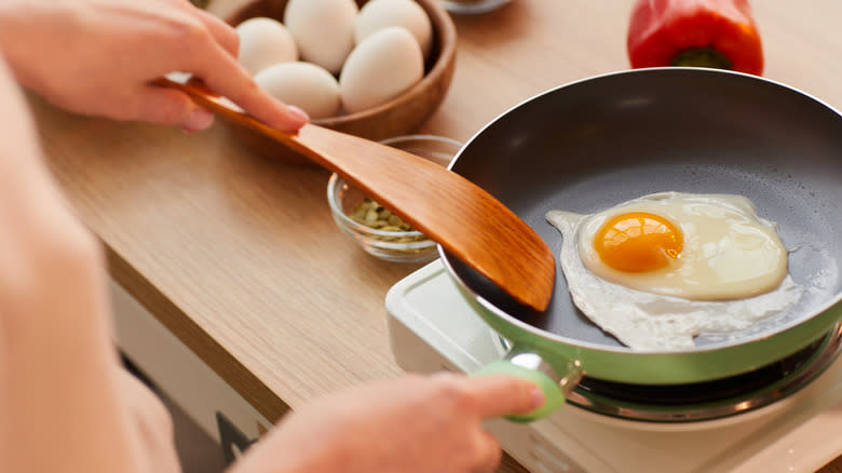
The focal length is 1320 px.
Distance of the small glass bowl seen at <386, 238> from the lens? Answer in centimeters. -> about 77.1 cm
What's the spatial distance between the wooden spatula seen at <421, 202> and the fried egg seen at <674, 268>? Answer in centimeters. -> about 13.8 cm
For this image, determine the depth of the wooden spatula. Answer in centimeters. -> about 66.4 cm
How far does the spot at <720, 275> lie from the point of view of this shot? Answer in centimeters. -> about 67.3 cm
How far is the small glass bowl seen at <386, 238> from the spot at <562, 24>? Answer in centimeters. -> about 27.9 cm
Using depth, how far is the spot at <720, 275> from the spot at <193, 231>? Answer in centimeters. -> about 34.0 cm
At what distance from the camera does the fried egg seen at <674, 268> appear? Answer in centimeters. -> about 68.6 cm
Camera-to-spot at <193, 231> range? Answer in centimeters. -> about 83.6 cm
